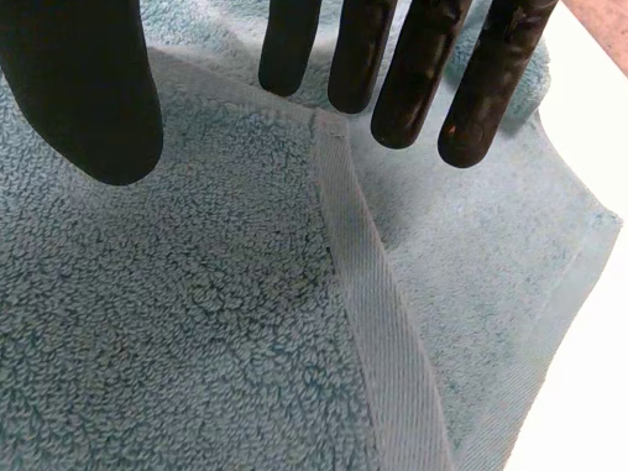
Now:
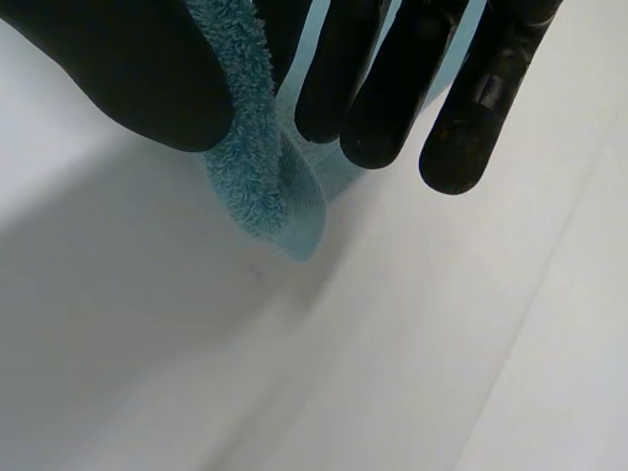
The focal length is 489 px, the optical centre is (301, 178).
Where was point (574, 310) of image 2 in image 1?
out of view
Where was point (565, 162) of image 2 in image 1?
out of view
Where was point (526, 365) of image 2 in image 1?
out of view
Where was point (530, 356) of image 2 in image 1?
out of view
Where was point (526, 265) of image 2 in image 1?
out of view
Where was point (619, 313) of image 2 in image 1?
out of view
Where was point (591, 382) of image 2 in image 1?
out of view
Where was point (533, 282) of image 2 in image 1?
out of view
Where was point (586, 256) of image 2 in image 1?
out of view
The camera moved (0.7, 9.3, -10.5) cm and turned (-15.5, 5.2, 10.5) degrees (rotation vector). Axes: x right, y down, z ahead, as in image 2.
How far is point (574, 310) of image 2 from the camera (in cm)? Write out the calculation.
In image 1: out of view, so can't triangulate
Estimated depth ≈ 30.2 cm
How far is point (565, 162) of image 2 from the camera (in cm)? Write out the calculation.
In image 1: out of view, so can't triangulate
Estimated depth ≈ 35.8 cm
